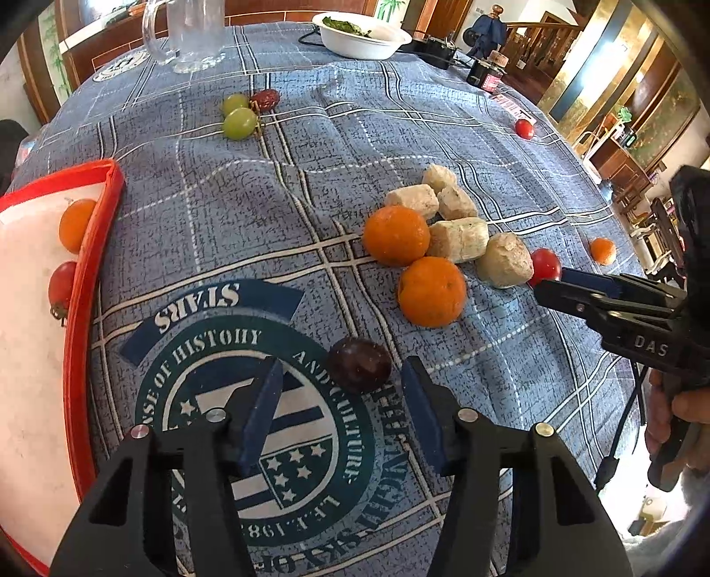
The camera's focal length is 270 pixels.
- If a loop walks image rows from top to bottom, which of the red date or the dark plum does it hit last?
(A) the red date
(B) the dark plum
- B
- Rejecting the object shown lower in the frame, which of the red date or the dark plum would be chosen?
(A) the red date
(B) the dark plum
- A
- Would `dist(the dark plum) > dist(the red date)` evaluate to true, with dist measured from the camera?
(A) yes
(B) no
- B
